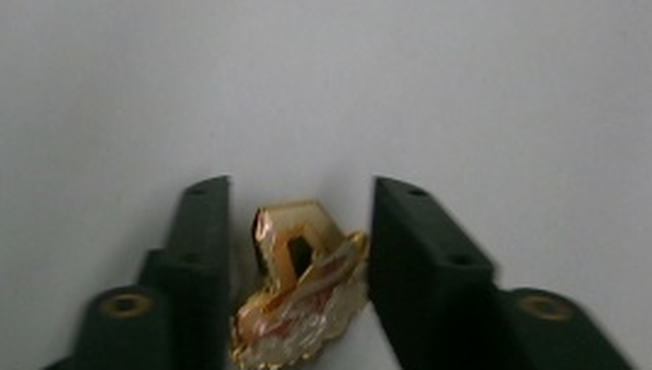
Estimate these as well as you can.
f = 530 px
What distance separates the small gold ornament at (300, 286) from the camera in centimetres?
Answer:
approximately 11.2cm
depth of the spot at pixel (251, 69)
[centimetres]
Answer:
approximately 12.6cm
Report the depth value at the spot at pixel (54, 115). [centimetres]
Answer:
approximately 11.4cm
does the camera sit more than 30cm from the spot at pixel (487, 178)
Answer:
no
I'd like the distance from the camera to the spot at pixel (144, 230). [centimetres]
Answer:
approximately 11.4cm
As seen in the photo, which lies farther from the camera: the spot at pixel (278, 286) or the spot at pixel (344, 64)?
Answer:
the spot at pixel (344, 64)
